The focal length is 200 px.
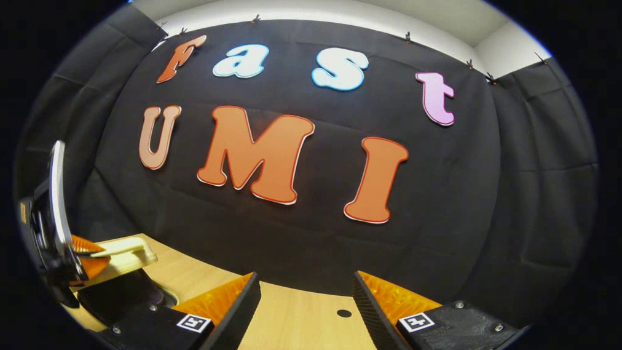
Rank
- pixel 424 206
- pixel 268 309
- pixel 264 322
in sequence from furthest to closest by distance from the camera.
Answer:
pixel 424 206
pixel 268 309
pixel 264 322

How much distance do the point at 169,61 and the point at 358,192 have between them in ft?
3.98

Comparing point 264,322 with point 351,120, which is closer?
point 264,322

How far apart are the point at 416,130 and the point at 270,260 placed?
0.74 metres

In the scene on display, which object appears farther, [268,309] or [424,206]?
[424,206]

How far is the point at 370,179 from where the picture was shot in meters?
0.62

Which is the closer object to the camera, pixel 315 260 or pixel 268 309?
pixel 268 309

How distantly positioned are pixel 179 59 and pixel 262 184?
2.965ft

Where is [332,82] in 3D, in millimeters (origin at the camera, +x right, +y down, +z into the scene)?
(78, -377, 640)

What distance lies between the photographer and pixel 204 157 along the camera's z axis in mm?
646

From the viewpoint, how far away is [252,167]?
0.63m

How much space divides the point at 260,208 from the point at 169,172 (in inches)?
16.67

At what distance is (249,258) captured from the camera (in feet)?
2.10

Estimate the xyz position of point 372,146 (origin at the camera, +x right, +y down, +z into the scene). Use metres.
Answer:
(0.200, -0.106, 0.621)

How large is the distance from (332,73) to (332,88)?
0.08 m

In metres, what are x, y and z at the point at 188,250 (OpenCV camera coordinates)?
(-0.507, 0.349, 0.652)

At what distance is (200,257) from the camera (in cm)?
65.2

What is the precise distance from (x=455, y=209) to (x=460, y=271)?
34.8 cm

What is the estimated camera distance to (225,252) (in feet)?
2.12

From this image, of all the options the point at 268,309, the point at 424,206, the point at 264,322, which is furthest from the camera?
the point at 424,206

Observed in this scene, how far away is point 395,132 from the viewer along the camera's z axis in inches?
24.45

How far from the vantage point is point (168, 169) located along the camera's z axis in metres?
0.65

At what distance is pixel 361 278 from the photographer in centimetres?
12.4
